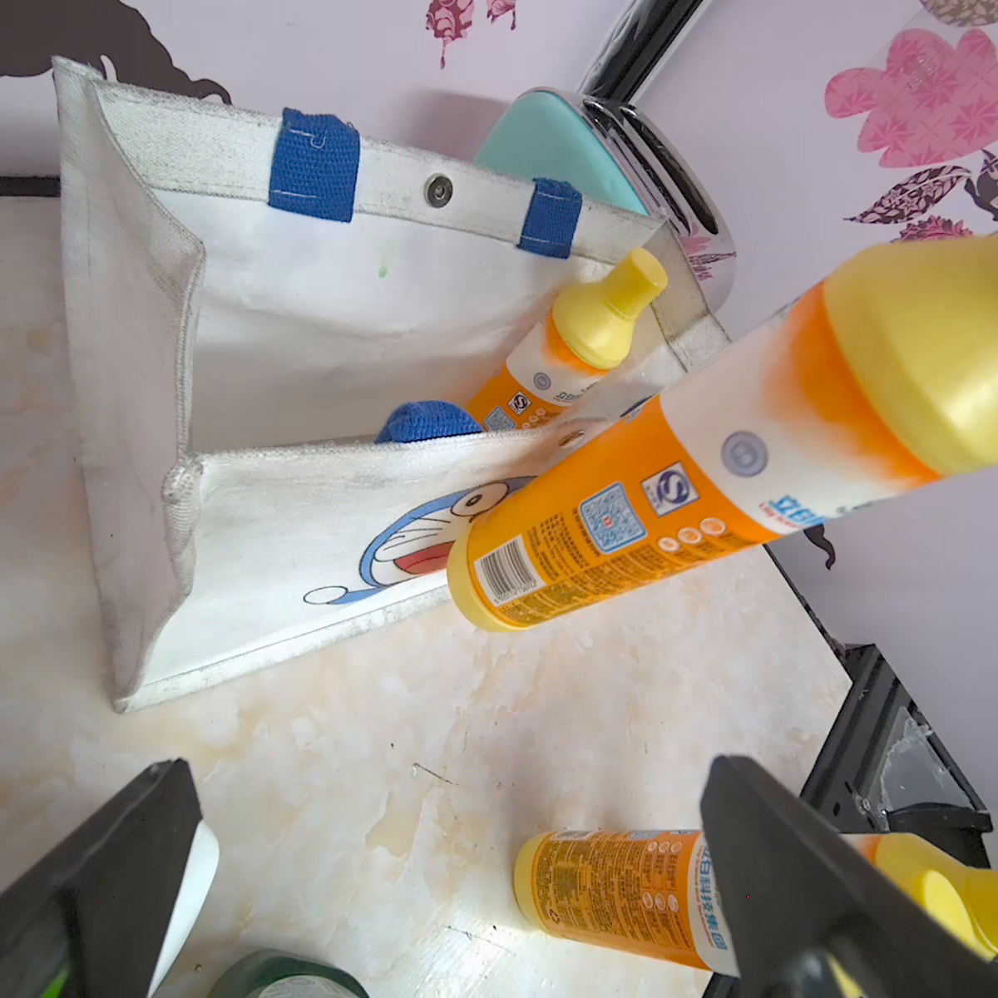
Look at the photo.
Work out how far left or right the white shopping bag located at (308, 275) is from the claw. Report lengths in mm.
From here, 64 millimetres to the left.

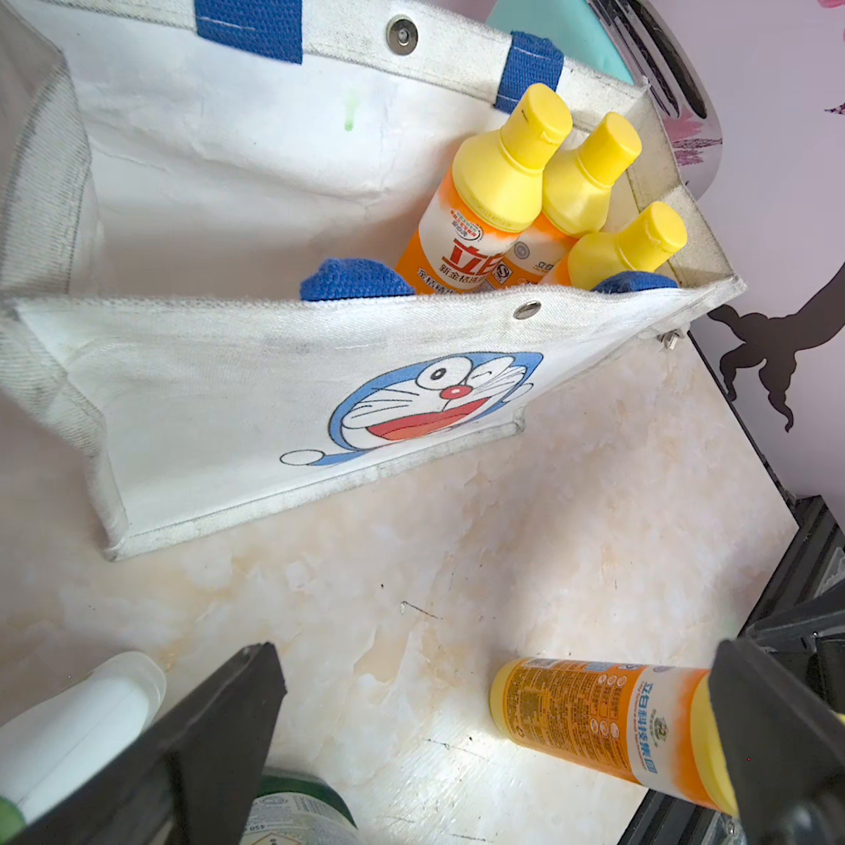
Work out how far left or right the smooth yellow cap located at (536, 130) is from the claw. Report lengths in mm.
From here, 22 millimetres to the right.

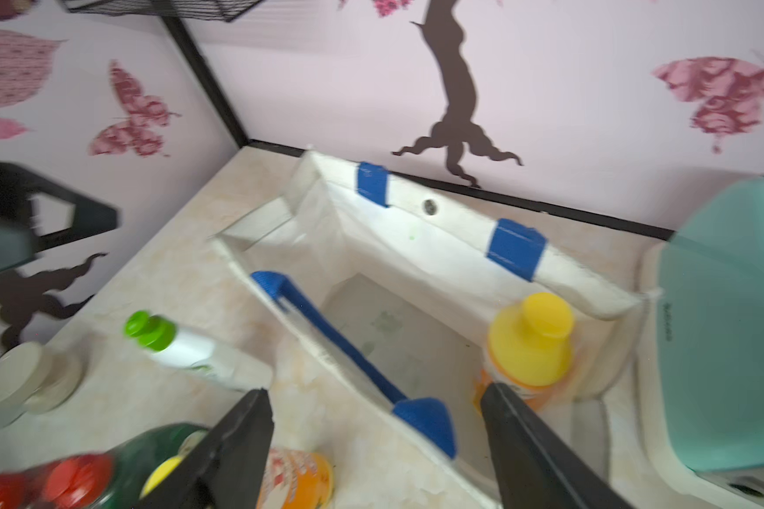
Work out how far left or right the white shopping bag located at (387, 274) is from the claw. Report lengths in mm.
From here, 10 millimetres to the right.

